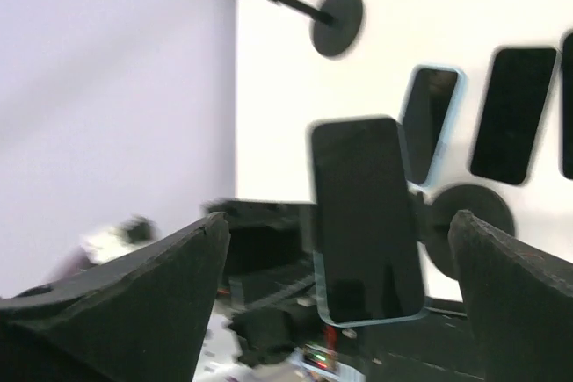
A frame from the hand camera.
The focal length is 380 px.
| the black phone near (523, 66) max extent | 14.5 cm |
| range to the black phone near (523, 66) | 40.0 cm |
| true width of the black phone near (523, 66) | 6.2 cm |
